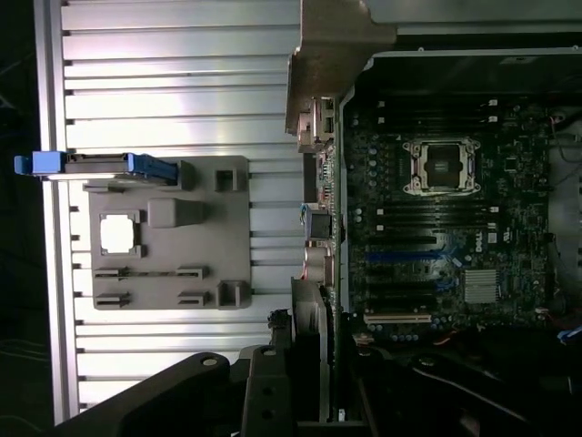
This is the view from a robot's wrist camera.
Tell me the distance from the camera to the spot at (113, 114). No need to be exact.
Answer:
The distance from the camera to the spot at (113, 114) is 0.49 metres.
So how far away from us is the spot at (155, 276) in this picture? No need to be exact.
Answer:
As far as I can tell, the spot at (155, 276) is 0.48 metres from the camera.
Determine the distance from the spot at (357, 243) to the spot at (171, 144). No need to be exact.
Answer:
The spot at (357, 243) and the spot at (171, 144) sit about 0.29 metres from each other.
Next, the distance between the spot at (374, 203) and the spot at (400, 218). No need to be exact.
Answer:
The distance from the spot at (374, 203) to the spot at (400, 218) is 0.04 metres.
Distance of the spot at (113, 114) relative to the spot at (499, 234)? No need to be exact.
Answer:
Measured point to point, the spot at (499, 234) and the spot at (113, 114) are 0.55 metres apart.
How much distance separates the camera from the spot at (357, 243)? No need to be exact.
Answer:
The distance from the camera to the spot at (357, 243) is 0.47 metres.
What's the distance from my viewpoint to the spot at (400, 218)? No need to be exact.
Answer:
Looking through the camera, the spot at (400, 218) is about 0.47 metres away.
